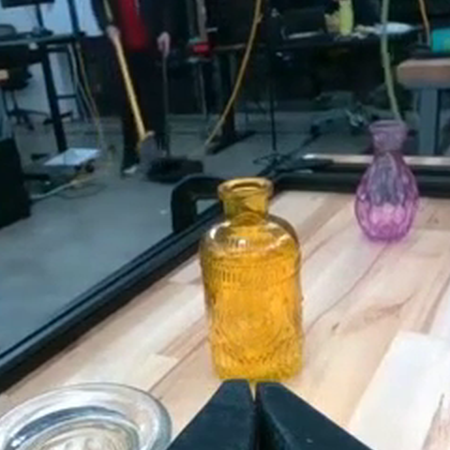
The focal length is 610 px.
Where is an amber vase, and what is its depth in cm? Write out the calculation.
Position in the image: (250, 244)
Opposite edges: (205, 281), (299, 277)
Apparent size = sqrt((299 - 205)^2 + (281 - 277)^2) = 94 px
Physical size: about 5.9 cm
Depth = focal length * physical size / apparent size = 610 * 5.9 / 94 = 38.3 cm
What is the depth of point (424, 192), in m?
0.727
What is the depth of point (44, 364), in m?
0.462
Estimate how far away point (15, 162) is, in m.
3.654
